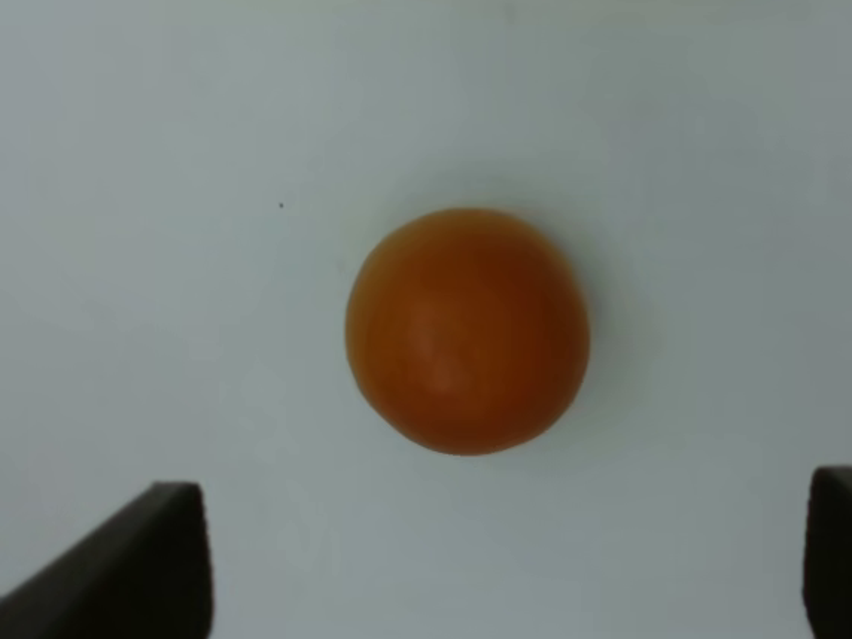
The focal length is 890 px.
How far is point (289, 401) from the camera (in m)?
0.282
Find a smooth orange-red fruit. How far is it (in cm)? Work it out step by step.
Position in the image: (468, 329)
Opposite edges: (467, 209), (467, 455)
Size in pixels = 455 − 209 = 246 px
Actual size ≈ 6.7 cm
Depth = focal length × actual size ÷ size in pixels = 890 × 6.7 ÷ 246 = 24.2 cm
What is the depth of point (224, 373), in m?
0.281
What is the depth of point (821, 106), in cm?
26.1
